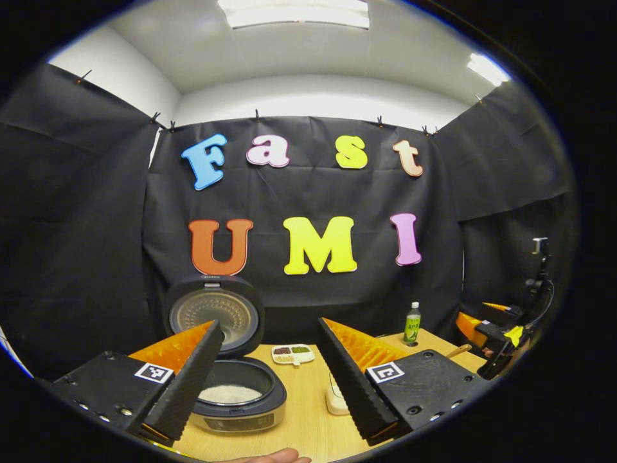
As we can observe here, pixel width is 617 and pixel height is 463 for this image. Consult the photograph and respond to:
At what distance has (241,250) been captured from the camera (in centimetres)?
90.5

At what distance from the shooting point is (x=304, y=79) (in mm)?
1579

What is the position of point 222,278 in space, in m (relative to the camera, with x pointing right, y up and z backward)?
(-0.161, -0.102, -0.356)

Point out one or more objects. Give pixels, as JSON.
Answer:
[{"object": "open cooker", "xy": [234, 392]}]

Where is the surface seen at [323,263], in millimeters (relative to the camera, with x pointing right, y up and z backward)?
(73, -168, -949)

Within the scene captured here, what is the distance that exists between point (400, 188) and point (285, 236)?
2.298ft

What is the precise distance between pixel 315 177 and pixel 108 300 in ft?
3.944

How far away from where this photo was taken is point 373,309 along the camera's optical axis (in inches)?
36.45

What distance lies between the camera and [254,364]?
372 millimetres

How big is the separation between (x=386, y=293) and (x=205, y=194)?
3.537ft

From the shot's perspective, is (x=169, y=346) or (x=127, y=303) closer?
(x=169, y=346)

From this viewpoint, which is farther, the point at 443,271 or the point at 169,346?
the point at 443,271

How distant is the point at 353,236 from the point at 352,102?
1.343m

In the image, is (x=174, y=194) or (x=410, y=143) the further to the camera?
(x=410, y=143)

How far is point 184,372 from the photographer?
62mm

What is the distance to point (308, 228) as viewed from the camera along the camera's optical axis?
0.969m

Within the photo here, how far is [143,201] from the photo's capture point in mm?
781

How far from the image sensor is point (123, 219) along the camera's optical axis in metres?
0.649
